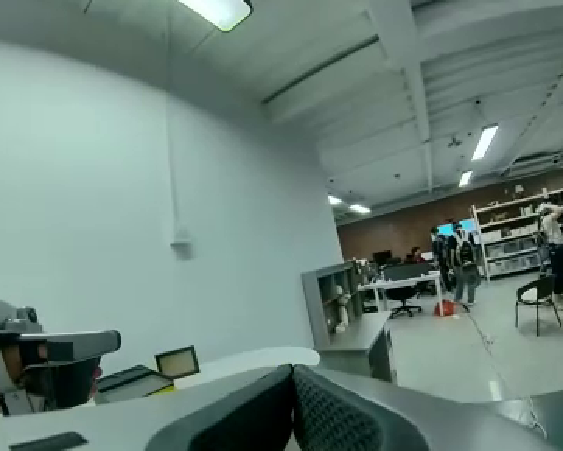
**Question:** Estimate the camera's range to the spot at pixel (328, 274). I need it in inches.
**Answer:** 76.0 in

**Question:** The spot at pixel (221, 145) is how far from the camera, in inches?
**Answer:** 58.2 in

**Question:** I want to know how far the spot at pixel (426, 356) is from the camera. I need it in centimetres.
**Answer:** 210.2 cm

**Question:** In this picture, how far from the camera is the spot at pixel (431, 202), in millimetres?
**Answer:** 4512 mm

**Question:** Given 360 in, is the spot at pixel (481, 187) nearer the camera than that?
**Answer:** yes

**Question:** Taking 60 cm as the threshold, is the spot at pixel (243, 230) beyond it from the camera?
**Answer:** yes

